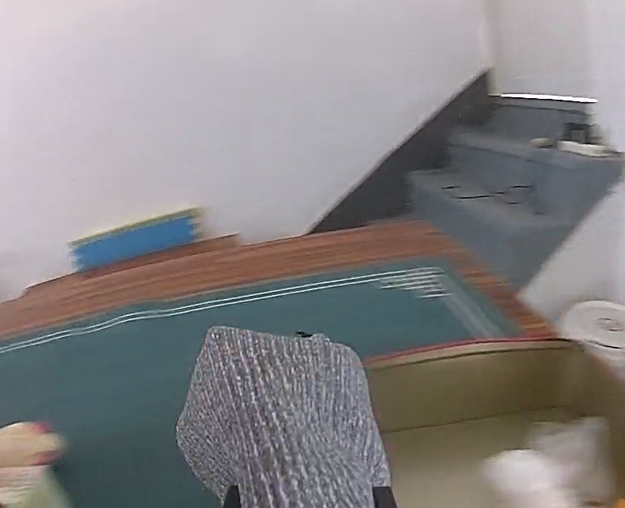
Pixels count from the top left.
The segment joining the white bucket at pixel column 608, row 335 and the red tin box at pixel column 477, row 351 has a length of one hundred fifteen centimetres.
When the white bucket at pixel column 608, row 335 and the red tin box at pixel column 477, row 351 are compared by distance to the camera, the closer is the red tin box.
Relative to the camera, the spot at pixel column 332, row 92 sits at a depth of two hundred three centimetres.
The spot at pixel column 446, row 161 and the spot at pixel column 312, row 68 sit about seventy-three centimetres from each other.
